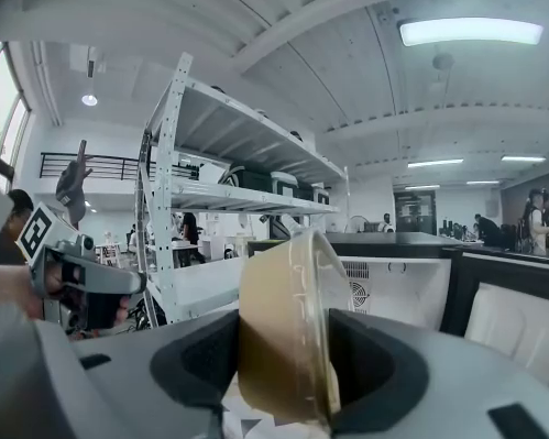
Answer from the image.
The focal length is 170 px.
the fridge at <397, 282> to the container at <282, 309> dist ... 44.6 cm
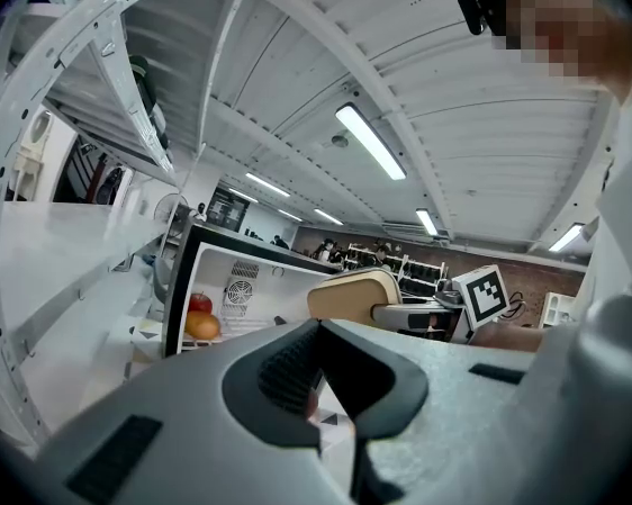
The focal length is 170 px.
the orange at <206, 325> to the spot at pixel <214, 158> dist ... 495.7 cm
